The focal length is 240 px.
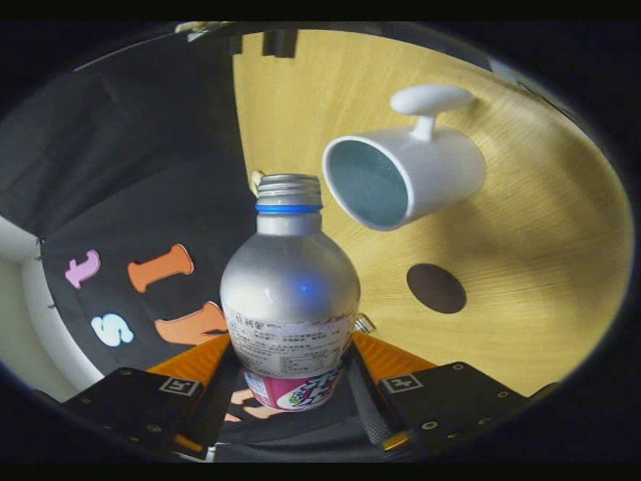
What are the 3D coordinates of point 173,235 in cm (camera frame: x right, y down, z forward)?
(-39.1, -2.0, 54.6)

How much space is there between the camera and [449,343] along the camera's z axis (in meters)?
0.227

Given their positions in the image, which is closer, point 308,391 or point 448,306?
point 308,391

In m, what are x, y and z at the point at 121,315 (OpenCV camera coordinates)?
(-0.561, 0.245, 0.465)

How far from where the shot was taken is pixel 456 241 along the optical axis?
0.540ft

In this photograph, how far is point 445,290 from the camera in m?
0.200

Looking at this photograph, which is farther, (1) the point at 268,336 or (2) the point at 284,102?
(2) the point at 284,102

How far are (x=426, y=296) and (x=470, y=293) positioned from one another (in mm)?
64

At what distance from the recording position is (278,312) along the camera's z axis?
8.0 cm

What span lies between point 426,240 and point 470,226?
5.3cm

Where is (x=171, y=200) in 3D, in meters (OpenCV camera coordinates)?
(-0.389, -0.129, 0.532)

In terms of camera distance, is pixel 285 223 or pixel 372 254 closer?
pixel 285 223

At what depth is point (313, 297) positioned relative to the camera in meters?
0.083

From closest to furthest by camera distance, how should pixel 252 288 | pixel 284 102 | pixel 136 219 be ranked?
pixel 252 288, pixel 284 102, pixel 136 219

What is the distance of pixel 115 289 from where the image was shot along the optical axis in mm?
464

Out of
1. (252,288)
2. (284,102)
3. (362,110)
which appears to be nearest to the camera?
(252,288)

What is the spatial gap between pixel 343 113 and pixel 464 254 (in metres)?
0.175

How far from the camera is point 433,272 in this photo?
0.205 meters

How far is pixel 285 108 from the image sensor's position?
0.862 feet

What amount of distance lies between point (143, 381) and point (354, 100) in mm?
254

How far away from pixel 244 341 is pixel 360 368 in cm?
5.6

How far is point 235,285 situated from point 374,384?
0.075 meters

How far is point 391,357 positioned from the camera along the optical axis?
0.331 feet
